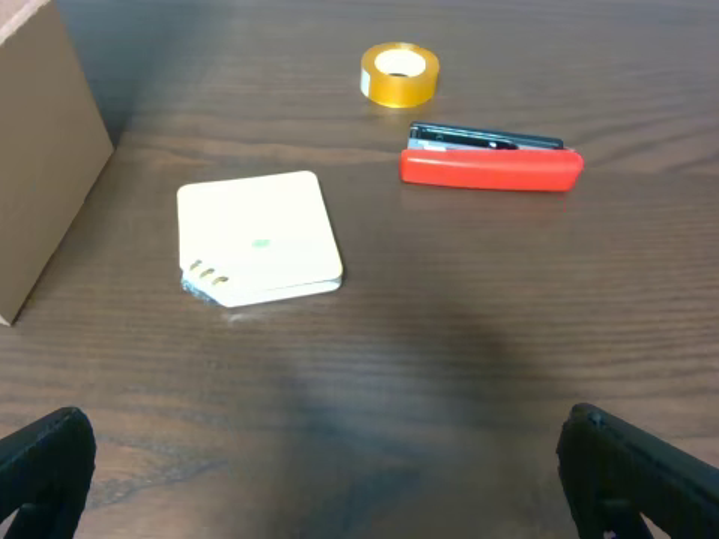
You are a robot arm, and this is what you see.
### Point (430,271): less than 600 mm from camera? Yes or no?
Yes.

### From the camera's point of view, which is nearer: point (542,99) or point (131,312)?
Point (131,312).

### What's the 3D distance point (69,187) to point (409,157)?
Approximately 195 mm.

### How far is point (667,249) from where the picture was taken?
Approximately 279 mm.

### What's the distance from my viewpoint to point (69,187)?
Approximately 260 mm.

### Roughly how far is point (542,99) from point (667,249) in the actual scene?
Approximately 142 mm.

